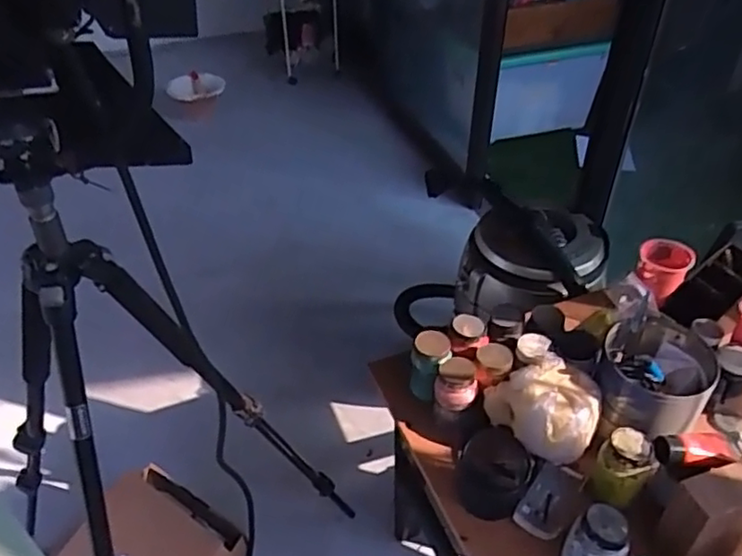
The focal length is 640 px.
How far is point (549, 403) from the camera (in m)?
0.867
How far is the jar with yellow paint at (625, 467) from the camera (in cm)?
84.3
